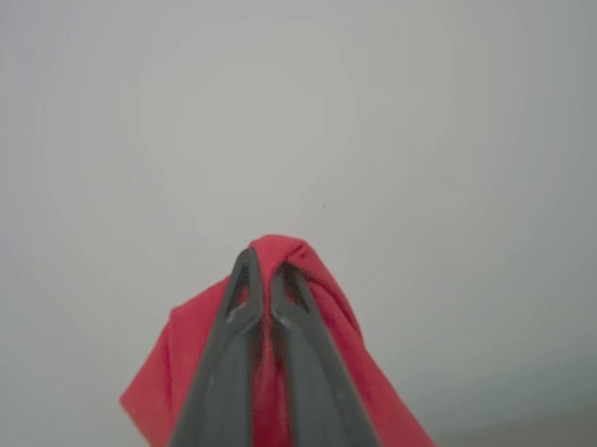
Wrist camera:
Find the depth of pixel (225,218). Answer: 19.5 inches
Now find how far pixel (387,99) is from pixel (561,328). Answer: 16.8 inches
How much distance separates the camera from pixel (473,344)? Answer: 22.5 inches
Work out how far pixel (527,418) is from the camera's viewpoint. Answer: 24.2 inches
Give me the depth of pixel (387,99). Answer: 17.3 inches
Distance of pixel (561,328) from the lens? Answer: 21.9 inches
Pixel (416,254) is how far from the camera? Answer: 20.4 inches
